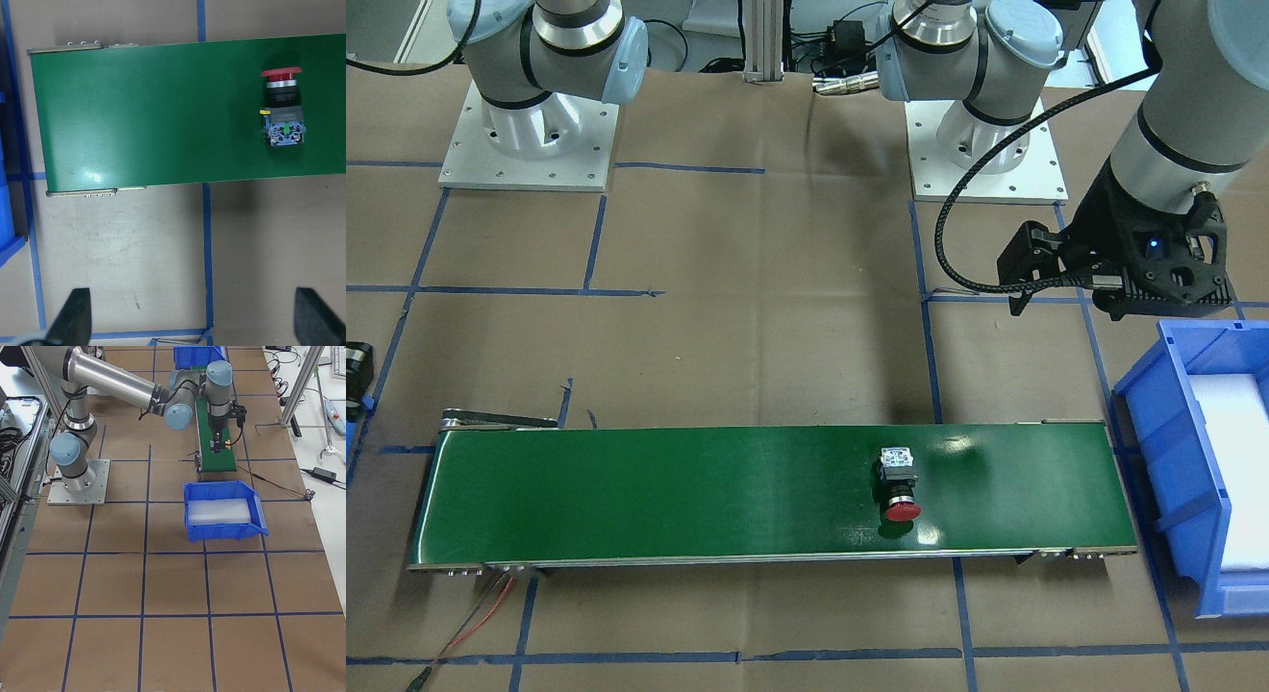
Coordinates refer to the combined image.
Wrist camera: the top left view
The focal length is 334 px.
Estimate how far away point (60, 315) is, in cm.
12.1
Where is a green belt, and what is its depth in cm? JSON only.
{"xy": [168, 107], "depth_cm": 36.2}
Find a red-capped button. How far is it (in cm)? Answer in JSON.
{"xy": [283, 107], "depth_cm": 34.7}
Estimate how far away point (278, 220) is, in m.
0.454
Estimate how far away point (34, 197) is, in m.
0.448
